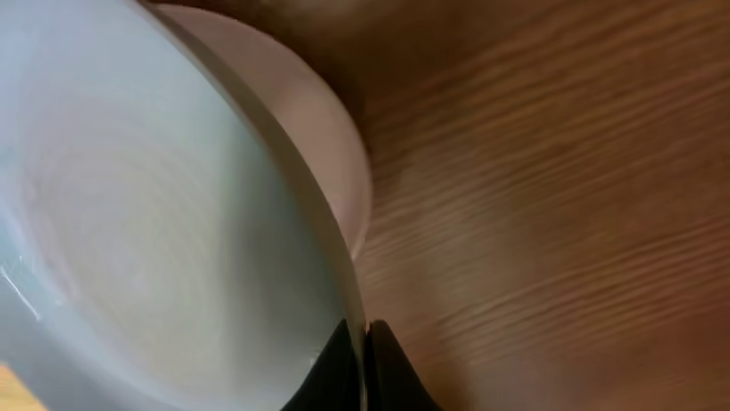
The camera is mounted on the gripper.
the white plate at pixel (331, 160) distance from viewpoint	0.203 m
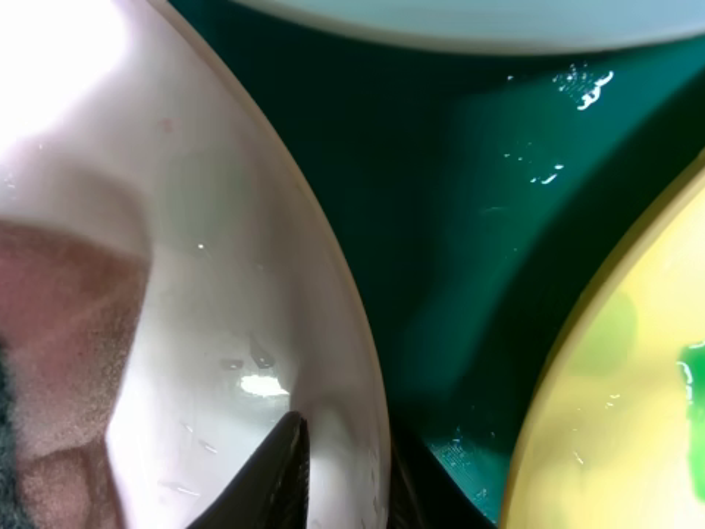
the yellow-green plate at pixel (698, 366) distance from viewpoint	0.083 m
